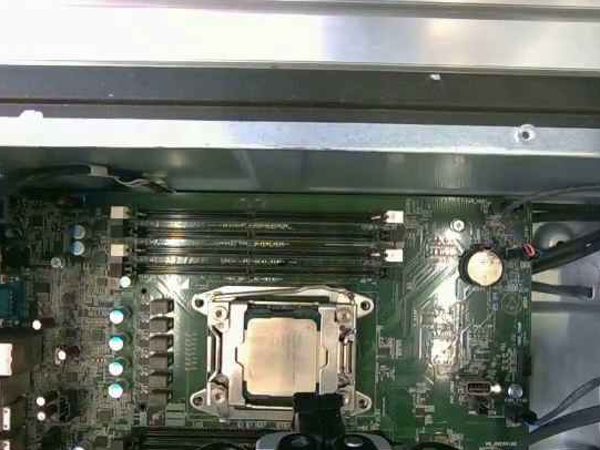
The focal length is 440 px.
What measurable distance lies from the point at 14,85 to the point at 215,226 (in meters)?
0.152

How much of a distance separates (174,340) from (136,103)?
17.5 cm

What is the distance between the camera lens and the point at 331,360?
0.241 m

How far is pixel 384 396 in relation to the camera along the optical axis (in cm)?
24.8

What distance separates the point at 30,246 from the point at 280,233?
144 mm

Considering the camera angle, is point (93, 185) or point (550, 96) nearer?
point (550, 96)

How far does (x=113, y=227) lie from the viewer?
23.3 cm

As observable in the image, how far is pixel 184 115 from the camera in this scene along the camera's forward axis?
10.3cm

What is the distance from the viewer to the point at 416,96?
0.104 meters

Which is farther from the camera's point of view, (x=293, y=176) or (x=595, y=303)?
(x=595, y=303)

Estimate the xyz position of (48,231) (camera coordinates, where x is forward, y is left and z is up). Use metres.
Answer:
(0.248, 0.145, -0.003)

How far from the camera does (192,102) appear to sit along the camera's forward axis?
4.04 inches

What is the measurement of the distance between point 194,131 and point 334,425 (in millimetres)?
92

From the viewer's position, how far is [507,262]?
255mm

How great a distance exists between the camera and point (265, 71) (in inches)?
4.06

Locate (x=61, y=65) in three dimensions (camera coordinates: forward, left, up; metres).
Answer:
(0.102, 0.056, 0.037)
